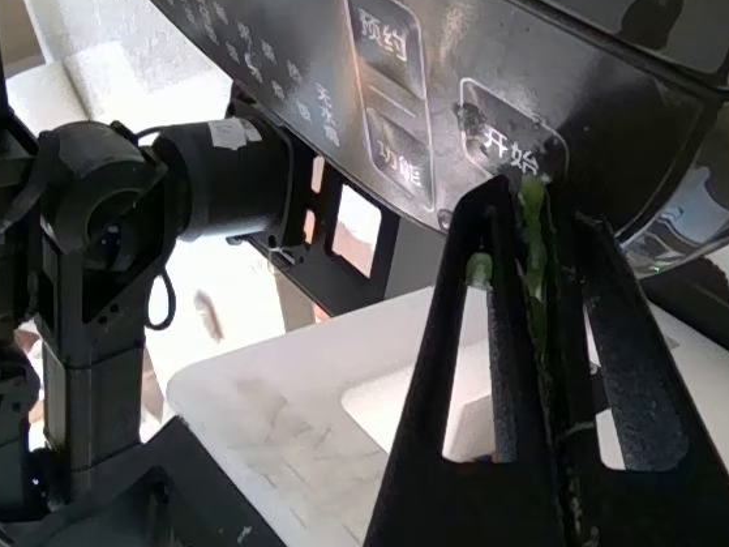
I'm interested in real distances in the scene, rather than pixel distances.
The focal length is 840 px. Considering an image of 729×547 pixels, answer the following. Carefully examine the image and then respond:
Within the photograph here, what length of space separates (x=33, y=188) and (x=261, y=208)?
0.157 metres

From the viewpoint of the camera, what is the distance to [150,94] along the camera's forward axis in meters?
0.900

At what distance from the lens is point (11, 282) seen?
52.8 centimetres

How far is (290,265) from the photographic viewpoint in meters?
0.635

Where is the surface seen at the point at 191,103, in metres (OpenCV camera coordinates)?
(-0.162, -0.162, 0.820)

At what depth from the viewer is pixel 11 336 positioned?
21.65 inches

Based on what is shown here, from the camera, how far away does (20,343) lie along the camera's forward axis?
0.588m

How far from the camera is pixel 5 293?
52.9 centimetres

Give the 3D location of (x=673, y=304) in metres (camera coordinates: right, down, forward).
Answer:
(0.150, 0.015, 0.398)

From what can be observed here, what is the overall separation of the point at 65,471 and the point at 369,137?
0.544 meters

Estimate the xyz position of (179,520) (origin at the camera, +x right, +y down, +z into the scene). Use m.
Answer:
(-0.057, 0.077, 0.275)

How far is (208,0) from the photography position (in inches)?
7.30

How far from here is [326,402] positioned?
30.6cm

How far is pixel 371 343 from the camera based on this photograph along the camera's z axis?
34.1 centimetres
